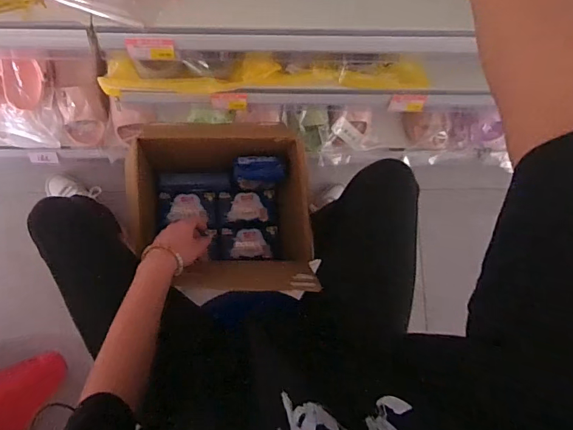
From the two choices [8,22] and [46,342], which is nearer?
[8,22]

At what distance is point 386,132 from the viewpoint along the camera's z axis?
112.4 cm

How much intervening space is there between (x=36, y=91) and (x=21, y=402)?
2.333 feet

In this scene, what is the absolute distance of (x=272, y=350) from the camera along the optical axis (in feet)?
2.111

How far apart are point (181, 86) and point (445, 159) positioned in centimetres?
71.3

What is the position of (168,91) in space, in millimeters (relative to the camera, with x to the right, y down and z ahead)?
(-232, -241, 777)

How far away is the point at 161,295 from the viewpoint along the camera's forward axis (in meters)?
0.556

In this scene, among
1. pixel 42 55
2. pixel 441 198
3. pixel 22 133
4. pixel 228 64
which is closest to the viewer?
pixel 228 64

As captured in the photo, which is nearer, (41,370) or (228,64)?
(228,64)

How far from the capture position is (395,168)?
72.7 centimetres

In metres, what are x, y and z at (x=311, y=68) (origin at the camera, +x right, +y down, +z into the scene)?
(0.043, -0.279, 0.803)

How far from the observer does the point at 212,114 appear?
1.000 meters

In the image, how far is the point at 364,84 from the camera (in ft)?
2.801

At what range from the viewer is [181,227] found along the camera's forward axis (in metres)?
0.633

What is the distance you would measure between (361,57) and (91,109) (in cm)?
62.5

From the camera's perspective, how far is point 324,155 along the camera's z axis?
108.7 centimetres

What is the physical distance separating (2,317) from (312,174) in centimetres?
119.5

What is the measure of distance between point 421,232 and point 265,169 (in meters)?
0.587

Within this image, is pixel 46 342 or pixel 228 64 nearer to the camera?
pixel 228 64

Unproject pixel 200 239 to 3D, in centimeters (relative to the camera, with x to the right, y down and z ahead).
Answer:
(-14.2, 4.0, 66.3)

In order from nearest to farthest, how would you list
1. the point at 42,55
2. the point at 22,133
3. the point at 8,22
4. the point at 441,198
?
the point at 8,22 → the point at 42,55 → the point at 22,133 → the point at 441,198

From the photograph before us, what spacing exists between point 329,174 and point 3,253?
1.151 metres

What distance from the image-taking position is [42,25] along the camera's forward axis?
0.561m
